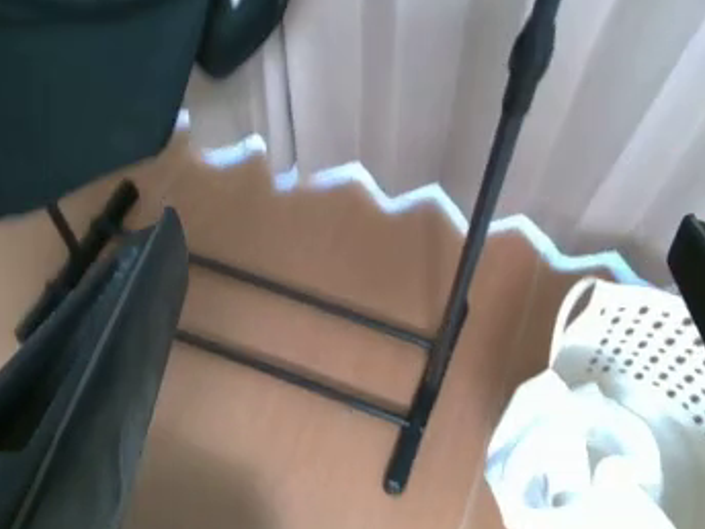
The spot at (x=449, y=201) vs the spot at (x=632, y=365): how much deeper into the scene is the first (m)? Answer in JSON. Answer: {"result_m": 0.29}
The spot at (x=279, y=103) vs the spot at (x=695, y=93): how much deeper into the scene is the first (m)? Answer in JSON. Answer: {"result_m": 0.33}
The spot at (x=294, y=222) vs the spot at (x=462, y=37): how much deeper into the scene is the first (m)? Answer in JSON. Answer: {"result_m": 0.34}
